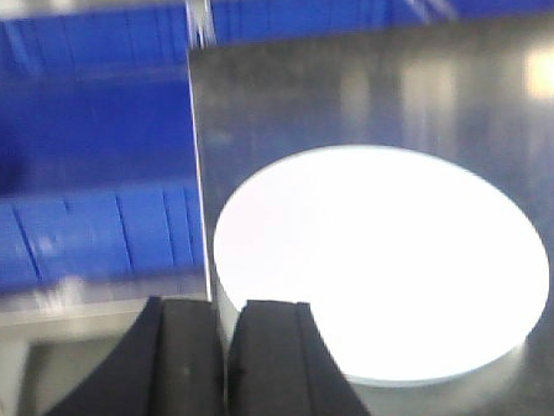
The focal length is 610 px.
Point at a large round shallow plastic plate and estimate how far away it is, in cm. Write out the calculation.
Location: (417, 265)
Opposite edges: (251, 177), (521, 342)
Size in the image = sqrt((521 - 251)^2 + (342 - 177)^2) = 316 px
True size: about 19.1 cm
Distance = focal length * true size / size in the image = 610 * 19.1 / 316 = 36.9 cm
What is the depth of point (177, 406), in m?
0.09
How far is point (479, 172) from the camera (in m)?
0.42
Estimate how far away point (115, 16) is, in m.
1.36
